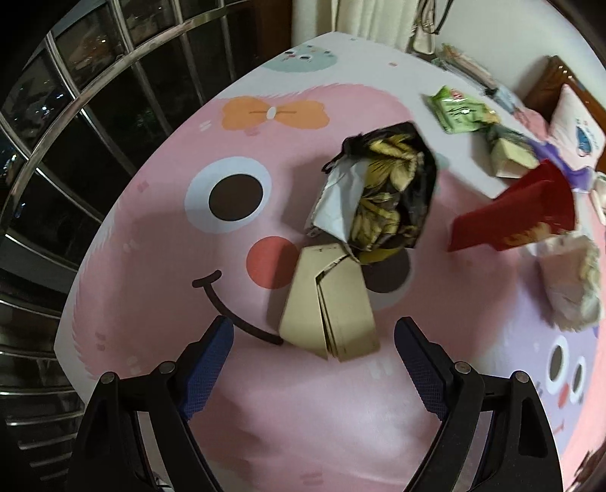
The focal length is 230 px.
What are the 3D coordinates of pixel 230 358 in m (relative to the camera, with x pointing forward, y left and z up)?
(0.133, 0.053, -0.065)

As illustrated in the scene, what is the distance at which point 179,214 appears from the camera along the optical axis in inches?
6.43

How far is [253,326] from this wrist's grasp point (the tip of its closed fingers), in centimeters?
4.0

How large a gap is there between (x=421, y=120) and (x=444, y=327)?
22.4 cm

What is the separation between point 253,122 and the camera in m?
0.20

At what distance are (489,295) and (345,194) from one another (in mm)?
150

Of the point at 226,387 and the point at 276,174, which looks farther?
the point at 276,174

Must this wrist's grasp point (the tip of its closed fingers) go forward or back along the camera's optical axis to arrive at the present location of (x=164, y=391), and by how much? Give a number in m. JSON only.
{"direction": "back", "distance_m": 0.074}

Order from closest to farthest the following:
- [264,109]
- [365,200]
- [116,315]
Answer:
[365,200], [116,315], [264,109]

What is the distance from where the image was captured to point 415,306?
0.487 ft

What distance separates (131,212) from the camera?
0.533 feet

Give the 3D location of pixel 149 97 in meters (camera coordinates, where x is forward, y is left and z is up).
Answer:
(0.309, 0.343, 0.336)

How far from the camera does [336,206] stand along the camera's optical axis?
0.12m

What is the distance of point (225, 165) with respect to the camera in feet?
0.59

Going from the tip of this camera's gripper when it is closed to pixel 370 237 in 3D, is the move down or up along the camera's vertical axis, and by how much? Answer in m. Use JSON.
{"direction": "up", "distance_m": 0.045}

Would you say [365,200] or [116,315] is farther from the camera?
[116,315]

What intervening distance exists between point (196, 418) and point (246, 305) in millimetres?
92

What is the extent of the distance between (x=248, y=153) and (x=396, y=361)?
7.90 inches

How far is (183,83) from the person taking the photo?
1.192 ft

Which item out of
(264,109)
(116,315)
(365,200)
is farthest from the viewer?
(264,109)

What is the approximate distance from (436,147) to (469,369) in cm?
22.0

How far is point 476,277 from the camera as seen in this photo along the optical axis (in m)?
0.16

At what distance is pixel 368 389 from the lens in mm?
130

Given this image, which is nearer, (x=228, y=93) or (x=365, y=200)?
(x=365, y=200)

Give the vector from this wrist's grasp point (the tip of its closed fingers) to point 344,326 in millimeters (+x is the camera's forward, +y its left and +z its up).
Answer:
(-11, -17, -2)

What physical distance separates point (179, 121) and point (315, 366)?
1.969ft

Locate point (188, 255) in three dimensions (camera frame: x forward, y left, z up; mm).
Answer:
(153, 91, 1)
